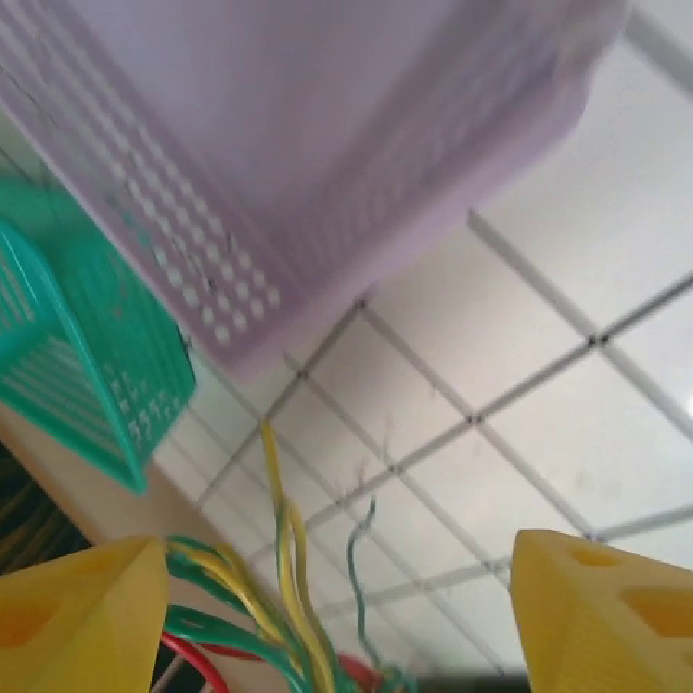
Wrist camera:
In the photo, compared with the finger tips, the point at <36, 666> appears lower.
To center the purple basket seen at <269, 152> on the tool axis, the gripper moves 35mm left and 29mm up.
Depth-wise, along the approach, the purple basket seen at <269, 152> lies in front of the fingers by 278mm.
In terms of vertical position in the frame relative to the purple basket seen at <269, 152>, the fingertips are further down.
